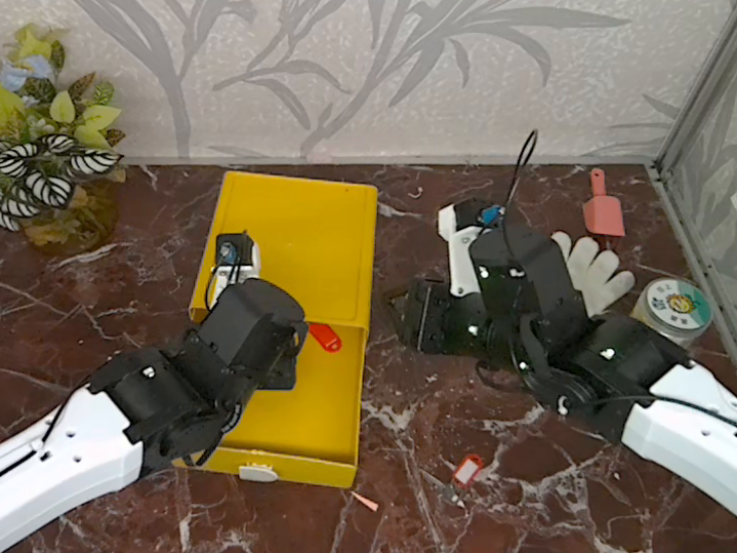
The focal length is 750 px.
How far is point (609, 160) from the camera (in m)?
1.262
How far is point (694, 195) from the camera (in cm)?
121.8
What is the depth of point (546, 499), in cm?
88.6
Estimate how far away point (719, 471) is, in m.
0.486
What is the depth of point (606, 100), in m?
1.190
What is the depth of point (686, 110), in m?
1.179
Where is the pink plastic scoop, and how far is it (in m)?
(605, 218), 1.132 m
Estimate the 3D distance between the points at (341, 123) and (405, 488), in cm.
58.1
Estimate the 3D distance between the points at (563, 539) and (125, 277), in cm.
65.5
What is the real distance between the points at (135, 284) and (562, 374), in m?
0.673
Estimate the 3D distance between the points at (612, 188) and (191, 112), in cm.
68.2
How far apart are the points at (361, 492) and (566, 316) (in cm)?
41.0
